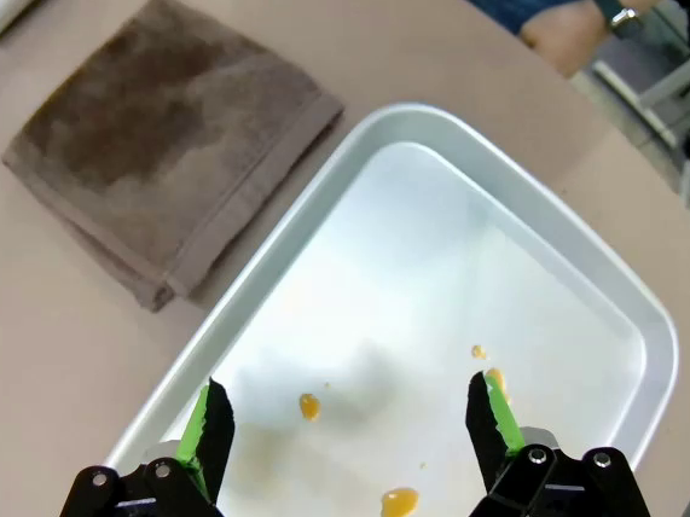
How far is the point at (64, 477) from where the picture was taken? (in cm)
Approximately 20.7 centimetres
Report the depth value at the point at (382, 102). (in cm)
Approximately 27.9 centimetres
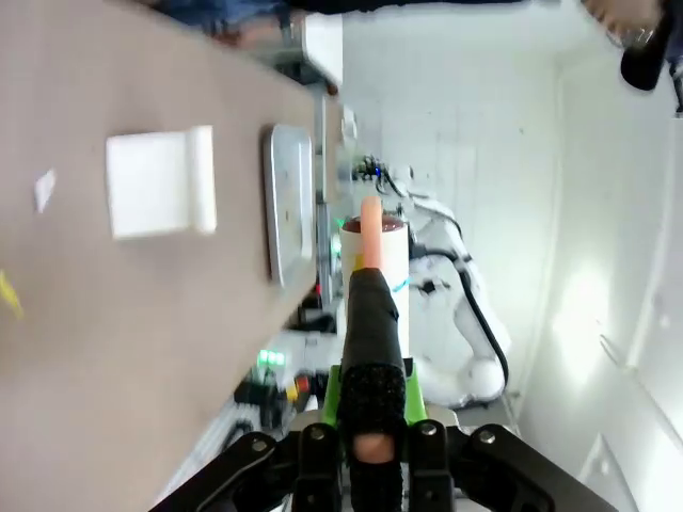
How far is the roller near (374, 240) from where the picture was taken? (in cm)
Approximately 20.7 centimetres
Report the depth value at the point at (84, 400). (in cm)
Approximately 30.4 centimetres
